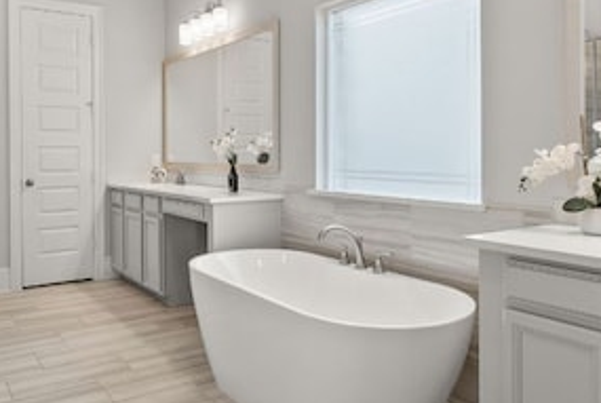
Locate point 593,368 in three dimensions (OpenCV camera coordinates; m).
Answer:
(0.77, 0.44, 1.61)

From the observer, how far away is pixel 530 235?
6.28ft

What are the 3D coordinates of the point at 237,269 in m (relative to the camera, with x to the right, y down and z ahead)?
(-0.36, 0.36, 3.09)

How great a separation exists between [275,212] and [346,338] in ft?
5.39

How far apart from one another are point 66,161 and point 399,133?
292cm

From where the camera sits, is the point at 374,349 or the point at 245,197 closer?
the point at 374,349

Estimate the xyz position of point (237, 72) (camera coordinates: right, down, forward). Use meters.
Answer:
(-0.47, -0.93, 3.98)

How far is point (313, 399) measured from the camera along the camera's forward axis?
2.13m

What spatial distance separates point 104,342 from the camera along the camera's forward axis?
3.29m

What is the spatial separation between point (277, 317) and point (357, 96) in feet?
4.76

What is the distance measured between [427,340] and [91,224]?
11.5 ft

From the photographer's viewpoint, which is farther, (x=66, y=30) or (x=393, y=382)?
(x=66, y=30)

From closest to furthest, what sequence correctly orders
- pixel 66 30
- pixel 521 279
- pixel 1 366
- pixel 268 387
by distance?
pixel 521 279
pixel 268 387
pixel 1 366
pixel 66 30

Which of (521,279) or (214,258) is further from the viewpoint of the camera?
(214,258)

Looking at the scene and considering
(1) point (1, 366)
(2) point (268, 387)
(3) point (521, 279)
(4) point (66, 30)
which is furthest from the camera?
(4) point (66, 30)

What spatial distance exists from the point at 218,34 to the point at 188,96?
72 centimetres

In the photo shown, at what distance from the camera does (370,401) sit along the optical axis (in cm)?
206

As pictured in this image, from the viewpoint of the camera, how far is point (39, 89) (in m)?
4.35

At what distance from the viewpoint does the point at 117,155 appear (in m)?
4.81

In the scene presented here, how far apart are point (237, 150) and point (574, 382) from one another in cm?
275

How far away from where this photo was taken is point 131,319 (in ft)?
12.2

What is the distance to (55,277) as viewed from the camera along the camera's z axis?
4.54 meters

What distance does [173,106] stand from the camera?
4.88 m
